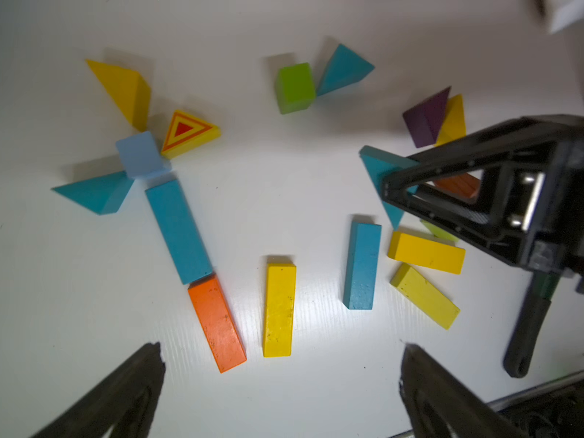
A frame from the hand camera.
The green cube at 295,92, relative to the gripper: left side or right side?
For the green cube at 295,92, it's right.
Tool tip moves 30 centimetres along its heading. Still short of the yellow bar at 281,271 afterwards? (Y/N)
N
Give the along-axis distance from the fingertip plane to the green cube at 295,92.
18 centimetres from the fingertips.
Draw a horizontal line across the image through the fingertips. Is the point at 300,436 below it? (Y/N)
Y.
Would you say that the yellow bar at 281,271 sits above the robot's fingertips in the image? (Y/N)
Y.
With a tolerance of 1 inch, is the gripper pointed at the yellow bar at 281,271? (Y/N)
N
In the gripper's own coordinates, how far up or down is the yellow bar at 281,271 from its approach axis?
It's 7 centimetres down.
